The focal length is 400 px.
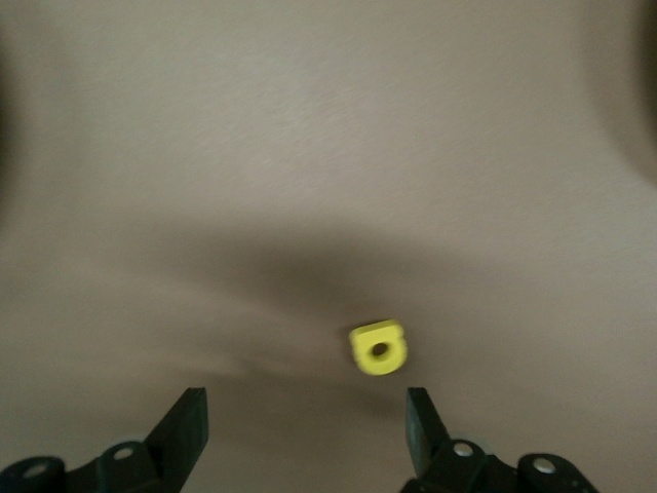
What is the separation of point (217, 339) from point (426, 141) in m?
0.142

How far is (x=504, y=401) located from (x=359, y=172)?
0.147m

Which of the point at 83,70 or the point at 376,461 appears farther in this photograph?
the point at 376,461

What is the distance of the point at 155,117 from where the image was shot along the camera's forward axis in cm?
18.1

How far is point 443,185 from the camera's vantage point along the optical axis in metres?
0.194

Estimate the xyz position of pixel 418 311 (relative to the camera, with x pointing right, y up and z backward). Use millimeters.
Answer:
(44, -31, -204)

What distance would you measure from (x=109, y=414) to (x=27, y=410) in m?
0.040

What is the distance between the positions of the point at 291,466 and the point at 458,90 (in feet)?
0.694

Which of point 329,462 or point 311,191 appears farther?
point 329,462

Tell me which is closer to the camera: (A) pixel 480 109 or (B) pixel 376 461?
(A) pixel 480 109

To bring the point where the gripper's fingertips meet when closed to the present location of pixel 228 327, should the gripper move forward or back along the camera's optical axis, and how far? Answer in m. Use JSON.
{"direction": "forward", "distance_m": 0.036}

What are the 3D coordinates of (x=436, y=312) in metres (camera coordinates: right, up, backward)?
(0.054, -0.032, -0.205)

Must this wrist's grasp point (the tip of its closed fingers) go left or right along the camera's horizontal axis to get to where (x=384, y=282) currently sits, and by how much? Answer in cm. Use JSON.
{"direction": "right", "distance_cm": 3.7}

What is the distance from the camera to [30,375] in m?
0.198

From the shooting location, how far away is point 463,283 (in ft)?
0.667

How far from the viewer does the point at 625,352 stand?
0.215 meters

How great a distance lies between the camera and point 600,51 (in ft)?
0.615

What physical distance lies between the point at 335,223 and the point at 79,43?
5.46 inches

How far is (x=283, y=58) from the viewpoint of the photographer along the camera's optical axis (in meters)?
0.180

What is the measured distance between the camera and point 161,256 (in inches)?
7.56

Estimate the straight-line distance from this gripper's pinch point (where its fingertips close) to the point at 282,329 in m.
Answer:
0.046

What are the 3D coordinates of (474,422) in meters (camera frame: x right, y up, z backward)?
(0.079, -0.094, -0.217)

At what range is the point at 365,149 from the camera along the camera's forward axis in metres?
0.189

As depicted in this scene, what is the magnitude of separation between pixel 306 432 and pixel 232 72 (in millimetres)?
184

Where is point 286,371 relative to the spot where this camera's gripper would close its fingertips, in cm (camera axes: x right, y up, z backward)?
(-1.3, 0.0, -4.2)
